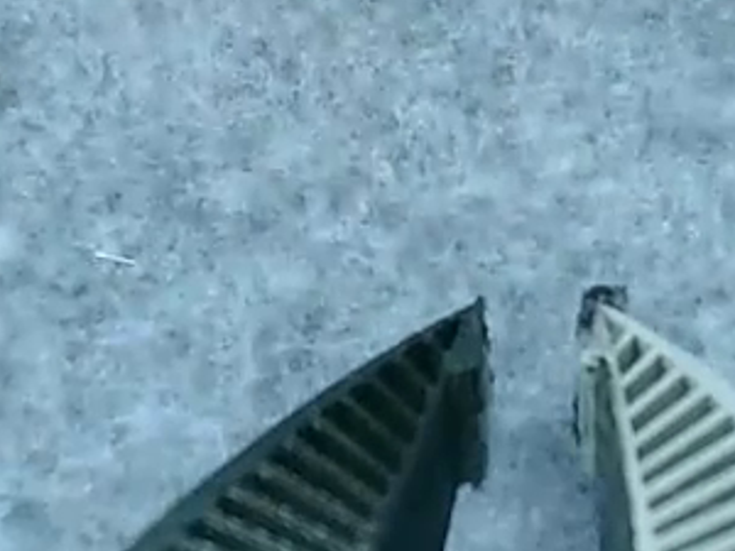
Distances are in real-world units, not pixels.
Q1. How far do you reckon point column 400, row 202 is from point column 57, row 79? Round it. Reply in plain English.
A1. The direct distance between point column 400, row 202 and point column 57, row 79 works out to 5 centimetres.

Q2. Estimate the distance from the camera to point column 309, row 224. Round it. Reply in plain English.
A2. The depth of point column 309, row 224 is 14 centimetres.

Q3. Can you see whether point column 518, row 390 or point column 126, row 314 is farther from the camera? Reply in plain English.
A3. Depth comparison of point column 518, row 390 and point column 126, row 314: the farther is point column 126, row 314.

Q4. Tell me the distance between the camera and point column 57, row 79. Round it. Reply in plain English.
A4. The image puts point column 57, row 79 at a depth of 16 centimetres.

